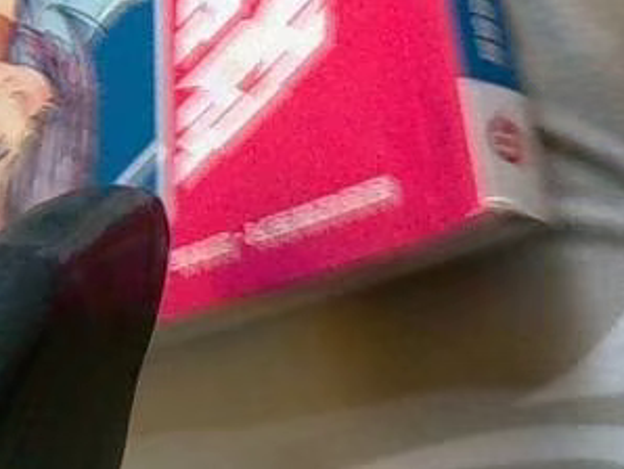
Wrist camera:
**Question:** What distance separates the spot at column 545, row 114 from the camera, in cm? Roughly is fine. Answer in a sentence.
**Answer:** The distance between the lens and the spot at column 545, row 114 is 10cm.

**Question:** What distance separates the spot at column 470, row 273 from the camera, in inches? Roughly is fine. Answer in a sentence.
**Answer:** The distance between the lens and the spot at column 470, row 273 is 4in.

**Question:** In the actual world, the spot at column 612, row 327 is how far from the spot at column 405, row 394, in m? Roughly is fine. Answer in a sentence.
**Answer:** Between the spot at column 612, row 327 and the spot at column 405, row 394, the distance is 0.03m.

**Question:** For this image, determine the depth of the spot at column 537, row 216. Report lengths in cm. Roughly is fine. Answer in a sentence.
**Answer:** From where the picture was taken, the spot at column 537, row 216 is about 10cm away.

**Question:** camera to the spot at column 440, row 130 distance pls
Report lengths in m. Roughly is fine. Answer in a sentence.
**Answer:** The spot at column 440, row 130 is at a depth of 0.10m.

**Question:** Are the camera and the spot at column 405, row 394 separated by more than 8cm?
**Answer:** yep

